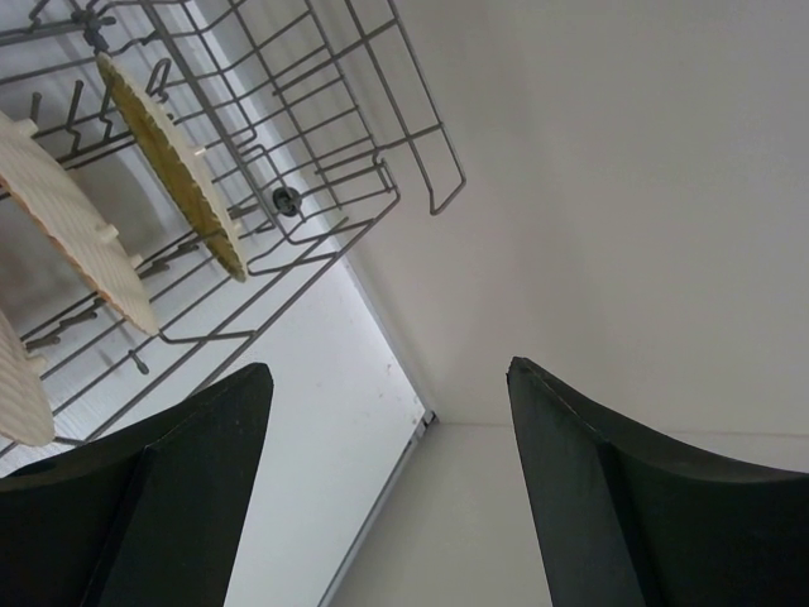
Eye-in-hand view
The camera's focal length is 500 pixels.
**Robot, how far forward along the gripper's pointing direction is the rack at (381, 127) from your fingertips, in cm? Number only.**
39.1

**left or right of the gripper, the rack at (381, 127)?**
left

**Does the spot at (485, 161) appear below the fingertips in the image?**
no

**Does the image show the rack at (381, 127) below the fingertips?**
no

